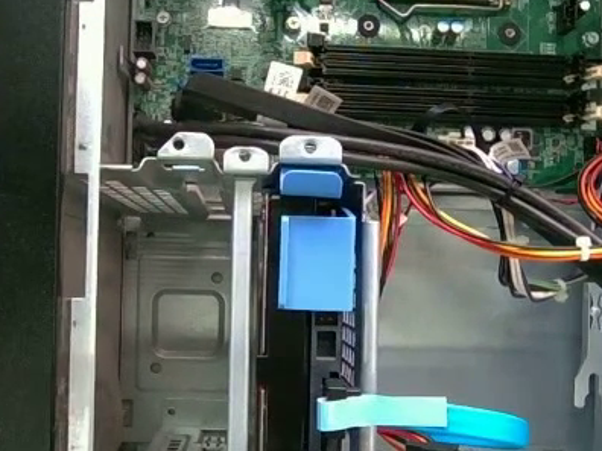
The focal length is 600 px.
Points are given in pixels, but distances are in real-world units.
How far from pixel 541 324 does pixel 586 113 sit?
11.4 centimetres

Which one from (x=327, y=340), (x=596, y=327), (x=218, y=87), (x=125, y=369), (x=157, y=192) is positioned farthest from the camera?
(x=125, y=369)

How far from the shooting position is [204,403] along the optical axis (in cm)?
30.7

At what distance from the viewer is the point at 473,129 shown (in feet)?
1.017

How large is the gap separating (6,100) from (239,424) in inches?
4.08

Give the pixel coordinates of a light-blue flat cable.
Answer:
(443,425)

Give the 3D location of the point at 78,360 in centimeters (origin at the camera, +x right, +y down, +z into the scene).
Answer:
(-5.7, 3.4, 14.8)

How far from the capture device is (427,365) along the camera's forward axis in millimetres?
325

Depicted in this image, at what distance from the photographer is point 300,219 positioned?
167 millimetres

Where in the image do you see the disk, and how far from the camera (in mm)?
(313, 350), 169 mm

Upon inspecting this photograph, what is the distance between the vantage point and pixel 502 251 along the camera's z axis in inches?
9.45

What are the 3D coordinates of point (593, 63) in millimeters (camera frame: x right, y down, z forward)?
(148, -82, 316)

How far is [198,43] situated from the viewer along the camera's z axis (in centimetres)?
31.0

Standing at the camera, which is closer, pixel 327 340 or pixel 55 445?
pixel 55 445

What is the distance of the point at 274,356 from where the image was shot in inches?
6.61

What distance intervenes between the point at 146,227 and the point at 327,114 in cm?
12.4

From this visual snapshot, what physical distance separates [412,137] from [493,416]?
13.0 centimetres

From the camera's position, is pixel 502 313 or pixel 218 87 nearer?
pixel 218 87

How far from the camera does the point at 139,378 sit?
12.01 inches
